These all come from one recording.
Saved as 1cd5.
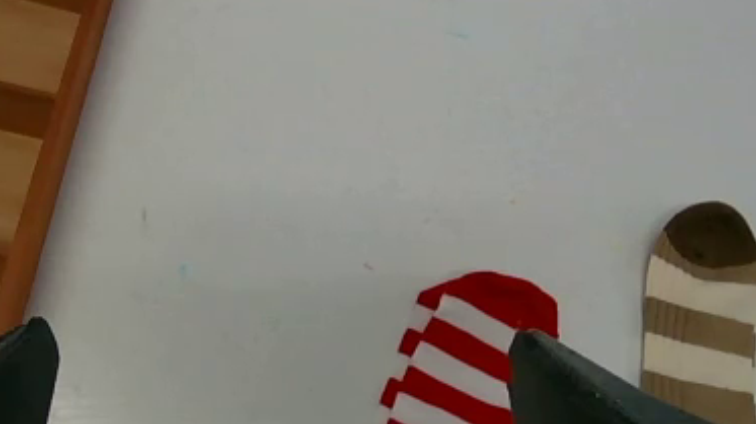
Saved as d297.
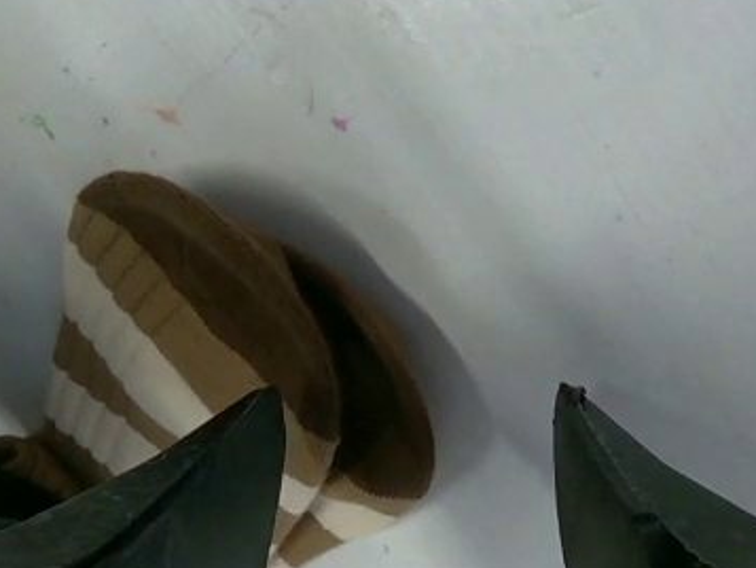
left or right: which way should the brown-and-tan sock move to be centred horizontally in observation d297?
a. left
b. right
b
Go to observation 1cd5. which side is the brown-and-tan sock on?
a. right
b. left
a
